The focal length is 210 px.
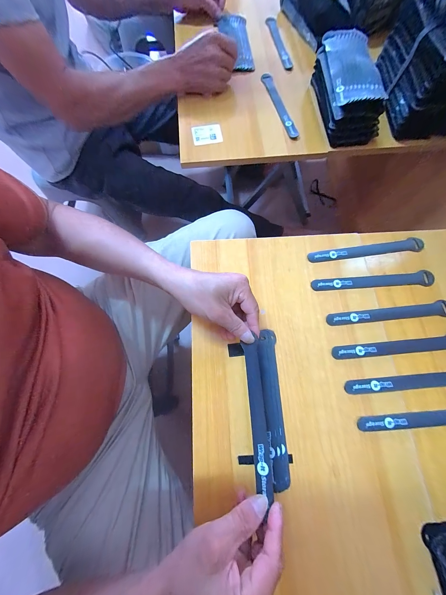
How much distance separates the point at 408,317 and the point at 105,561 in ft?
1.83

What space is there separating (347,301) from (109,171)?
0.65m

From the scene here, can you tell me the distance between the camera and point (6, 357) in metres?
0.20

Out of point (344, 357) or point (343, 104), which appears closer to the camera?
point (344, 357)

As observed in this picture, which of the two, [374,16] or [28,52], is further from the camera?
[374,16]

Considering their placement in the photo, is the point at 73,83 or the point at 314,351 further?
the point at 73,83

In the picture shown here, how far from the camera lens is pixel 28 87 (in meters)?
0.39

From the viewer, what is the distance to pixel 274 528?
204 millimetres

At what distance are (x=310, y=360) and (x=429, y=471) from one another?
0.19 meters

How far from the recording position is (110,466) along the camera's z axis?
343 millimetres

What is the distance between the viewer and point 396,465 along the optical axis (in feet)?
0.90

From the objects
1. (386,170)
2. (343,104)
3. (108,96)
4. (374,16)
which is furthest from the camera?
(386,170)

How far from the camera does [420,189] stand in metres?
0.91

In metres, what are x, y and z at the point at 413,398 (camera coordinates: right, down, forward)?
(0.270, 0.144, 0.296)

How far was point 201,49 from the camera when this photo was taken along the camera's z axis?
408 mm

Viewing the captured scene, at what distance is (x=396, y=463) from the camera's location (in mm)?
275

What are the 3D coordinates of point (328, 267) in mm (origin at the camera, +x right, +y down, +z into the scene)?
(178, -50, 352)

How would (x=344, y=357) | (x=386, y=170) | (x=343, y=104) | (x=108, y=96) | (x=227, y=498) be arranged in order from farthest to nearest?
(x=386, y=170) > (x=108, y=96) > (x=343, y=104) > (x=344, y=357) > (x=227, y=498)

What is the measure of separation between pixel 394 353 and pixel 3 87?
2.654 feet

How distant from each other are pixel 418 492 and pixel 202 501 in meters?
0.27

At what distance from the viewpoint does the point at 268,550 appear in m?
0.19

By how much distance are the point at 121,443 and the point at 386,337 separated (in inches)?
18.54

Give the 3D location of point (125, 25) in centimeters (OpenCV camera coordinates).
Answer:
(-44.5, -124.2, 95.3)
